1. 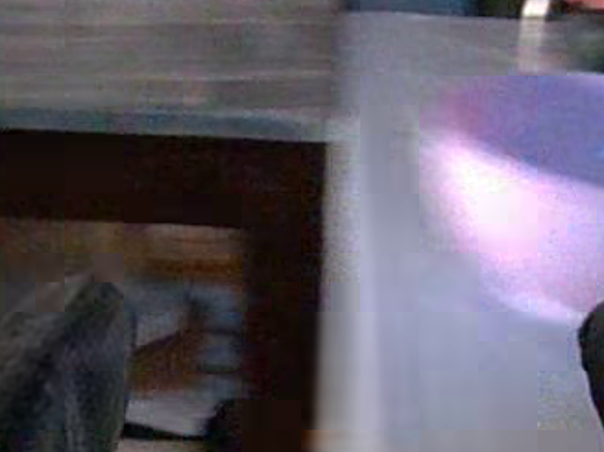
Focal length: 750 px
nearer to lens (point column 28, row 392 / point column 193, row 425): point column 28, row 392
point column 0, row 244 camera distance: 1033 mm
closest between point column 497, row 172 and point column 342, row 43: point column 497, row 172
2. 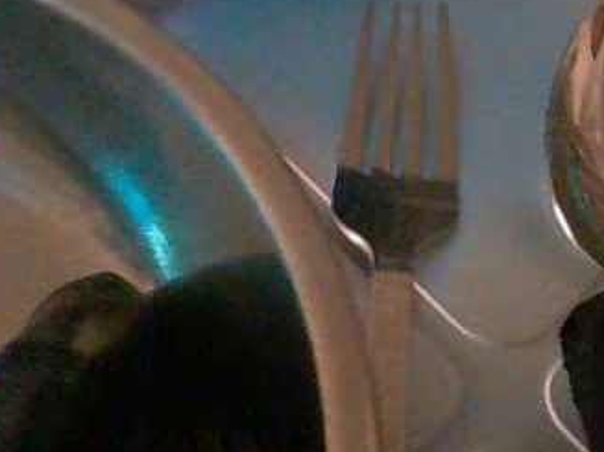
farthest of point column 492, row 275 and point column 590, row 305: point column 492, row 275
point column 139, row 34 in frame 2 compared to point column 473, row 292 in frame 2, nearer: point column 139, row 34 in frame 2
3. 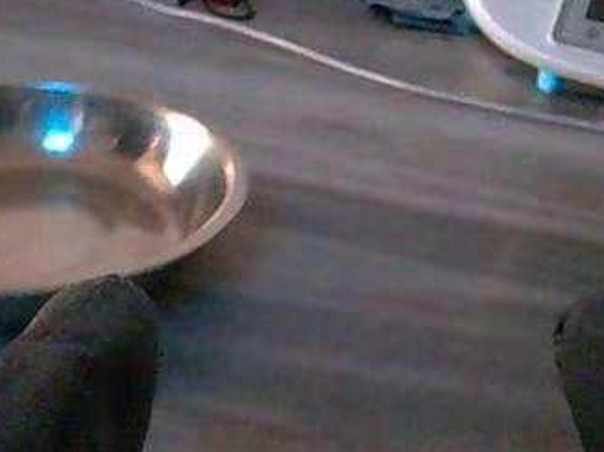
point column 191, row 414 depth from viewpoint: 183 mm
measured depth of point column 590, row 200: 337 mm
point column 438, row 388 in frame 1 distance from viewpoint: 218 mm
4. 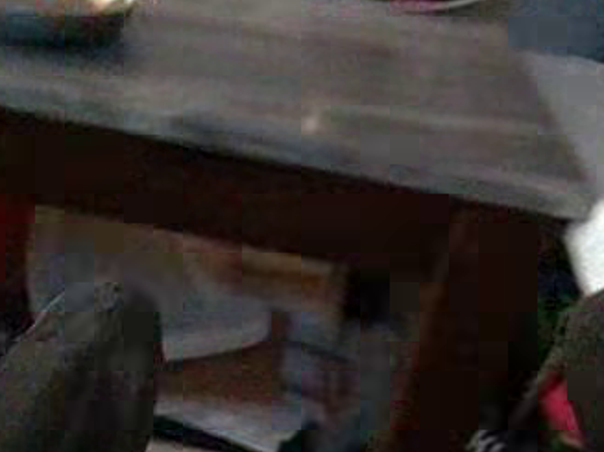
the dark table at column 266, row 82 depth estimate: 470 mm
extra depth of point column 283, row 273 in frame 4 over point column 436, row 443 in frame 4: 455 mm
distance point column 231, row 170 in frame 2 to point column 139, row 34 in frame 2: 23 mm
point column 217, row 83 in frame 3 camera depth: 395 mm
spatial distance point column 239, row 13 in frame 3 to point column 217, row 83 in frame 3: 130 mm
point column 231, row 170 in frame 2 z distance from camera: 86 mm
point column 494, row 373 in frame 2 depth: 106 mm
